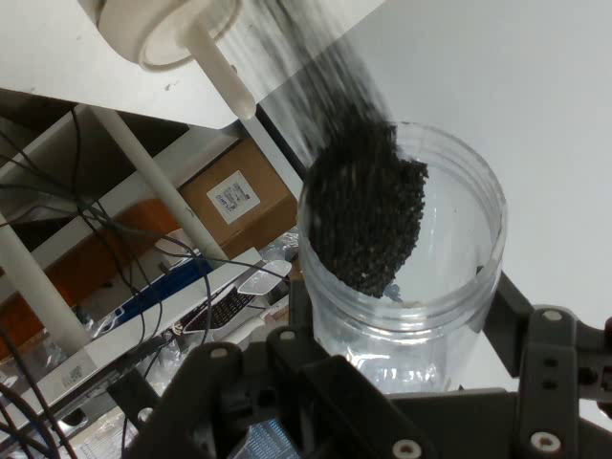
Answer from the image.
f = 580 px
From where this photo was taken, how far away is point <368, 71>? Roughly is fine. Don't use digits. One hundred thirteen centimetres.
From the viewpoint of this shot, is point <477, 69> under 250 centimetres away? Return a boolean. True
What is the distance between the camera and point <40, 122>? Roughly is fine. Don't use digits. One hundred fifty-four centimetres.
How far are point <415, 122> and point <477, 69> from each other? Roughly is fine. Don't use digits. Fifteen centimetres.
So how far away from us is point <557, 47> in this picture? Roughly is fine. Don't use digits. Ninety-eight centimetres.
How far is point <415, 122> from me, looking through this camera? Roughly is fine. Don't use digits. One hundred twelve centimetres.
Tell me the distance from the viewpoint to point <453, 127>. Roughly is fine. Don't use digits. One hundred ten centimetres.
How far is point <371, 32> from me, looking through this camera? Roughly is fine. Don't use digits. One hundred ten centimetres.
